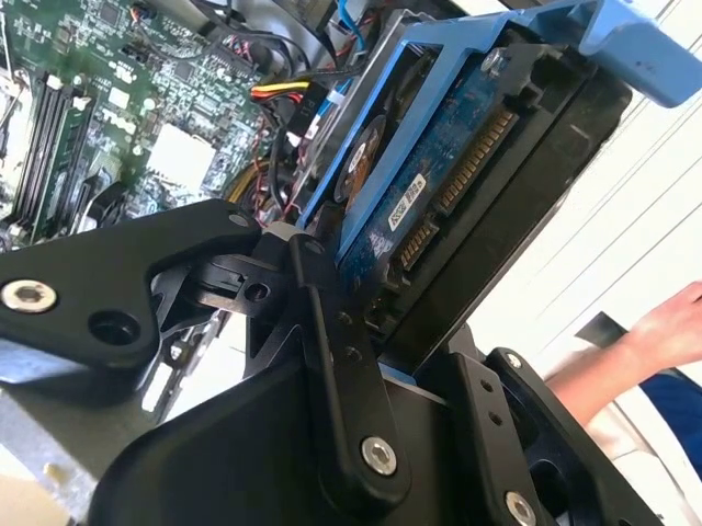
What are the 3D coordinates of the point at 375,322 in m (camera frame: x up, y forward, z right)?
(-0.016, 0.114, 0.007)

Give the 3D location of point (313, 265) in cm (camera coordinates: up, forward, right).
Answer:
(-0.1, 10.8, -0.9)

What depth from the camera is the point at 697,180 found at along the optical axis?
38.4 cm

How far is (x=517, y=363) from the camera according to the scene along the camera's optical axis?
11.9 cm

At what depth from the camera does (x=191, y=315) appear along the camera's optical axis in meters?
0.10

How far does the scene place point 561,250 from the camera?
0.42 m

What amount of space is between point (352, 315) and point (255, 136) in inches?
11.52

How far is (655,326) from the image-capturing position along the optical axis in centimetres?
58.3

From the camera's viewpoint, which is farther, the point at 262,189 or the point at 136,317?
the point at 262,189

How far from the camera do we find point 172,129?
0.35m

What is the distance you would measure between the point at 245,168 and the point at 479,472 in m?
0.33

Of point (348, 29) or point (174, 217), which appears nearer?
point (174, 217)

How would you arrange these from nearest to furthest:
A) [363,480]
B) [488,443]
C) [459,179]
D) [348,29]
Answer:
[363,480] < [488,443] < [459,179] < [348,29]

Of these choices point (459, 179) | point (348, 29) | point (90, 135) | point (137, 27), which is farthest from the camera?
point (90, 135)

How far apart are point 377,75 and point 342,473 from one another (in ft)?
0.63

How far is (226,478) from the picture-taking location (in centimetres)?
5.9

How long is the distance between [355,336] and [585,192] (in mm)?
378

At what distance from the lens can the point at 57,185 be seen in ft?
1.17

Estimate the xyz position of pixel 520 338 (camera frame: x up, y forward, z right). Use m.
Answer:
(-0.085, 0.480, 0.190)

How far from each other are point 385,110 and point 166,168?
257 millimetres

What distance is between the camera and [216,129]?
0.35 meters

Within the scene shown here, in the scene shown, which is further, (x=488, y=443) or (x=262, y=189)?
(x=262, y=189)

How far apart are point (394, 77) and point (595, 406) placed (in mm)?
607
